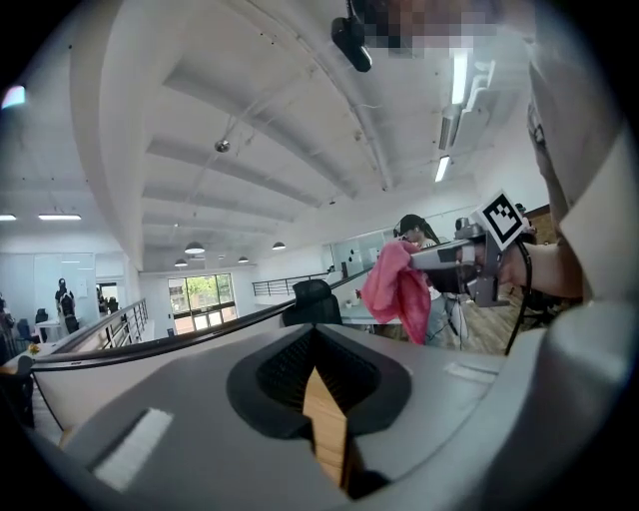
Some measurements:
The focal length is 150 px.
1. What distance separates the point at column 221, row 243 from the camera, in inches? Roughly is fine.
About 236 in.
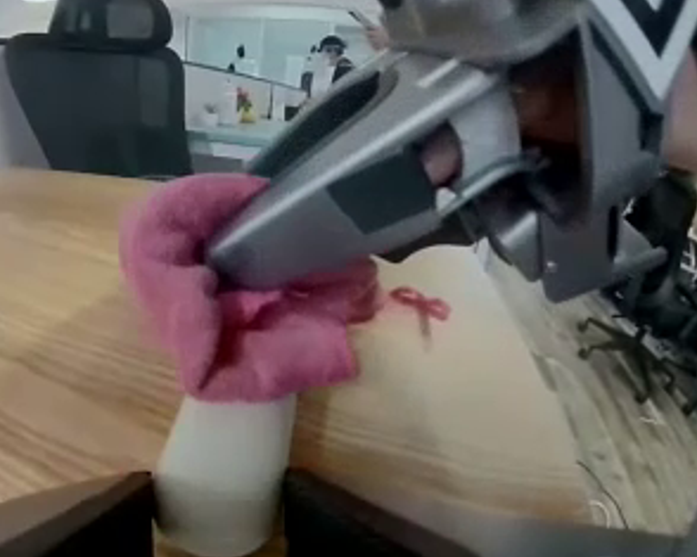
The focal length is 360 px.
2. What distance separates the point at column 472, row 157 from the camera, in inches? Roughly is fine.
About 4 in.
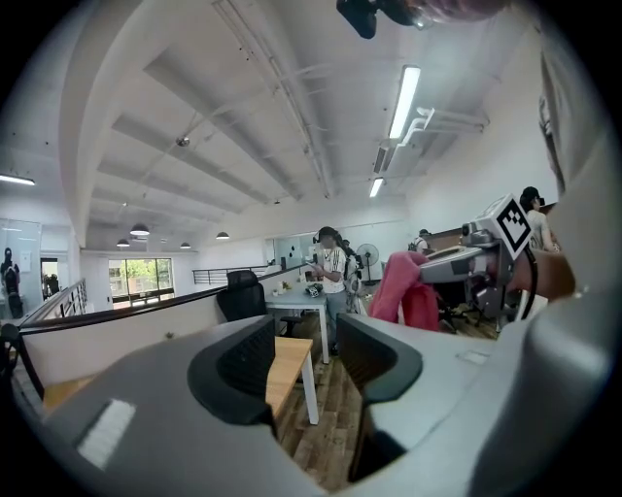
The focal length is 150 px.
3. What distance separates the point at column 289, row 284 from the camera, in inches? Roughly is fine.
About 86 in.
